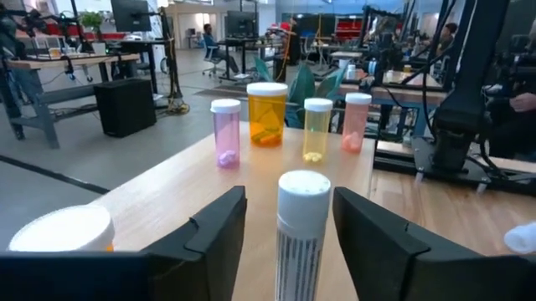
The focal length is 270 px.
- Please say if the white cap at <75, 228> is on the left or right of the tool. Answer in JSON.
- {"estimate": "left"}
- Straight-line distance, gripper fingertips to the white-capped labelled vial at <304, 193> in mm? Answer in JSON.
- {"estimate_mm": 26}
